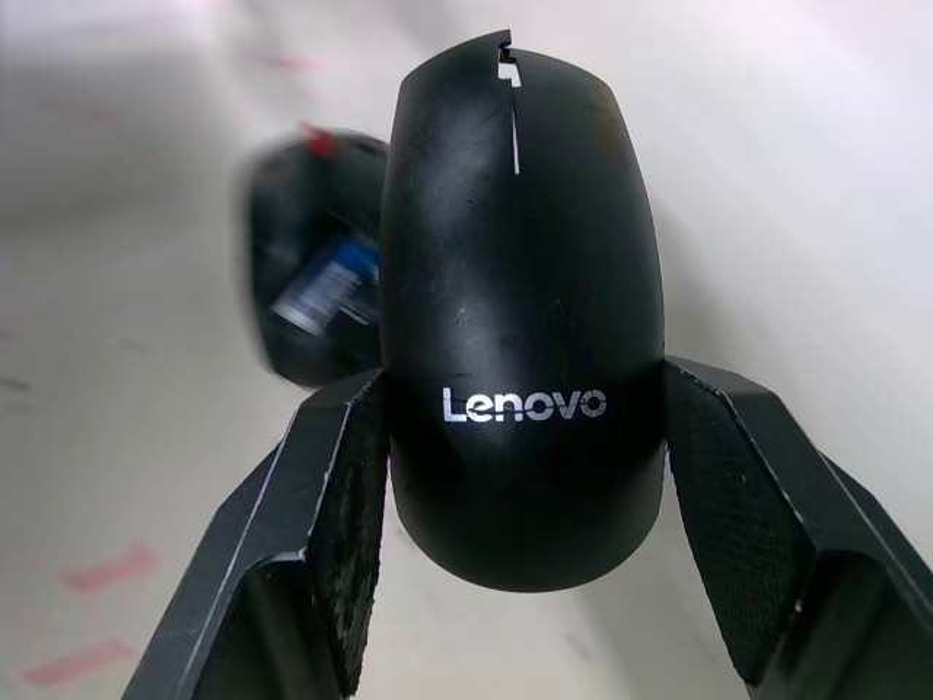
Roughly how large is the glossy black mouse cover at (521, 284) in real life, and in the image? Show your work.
Physical size: about 9.6 cm
Edges: (521, 51), (521, 589)
Size in pixels = 589 - 51 = 538 px
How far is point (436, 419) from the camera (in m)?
0.089
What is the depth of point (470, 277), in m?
0.090
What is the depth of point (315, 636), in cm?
6.0
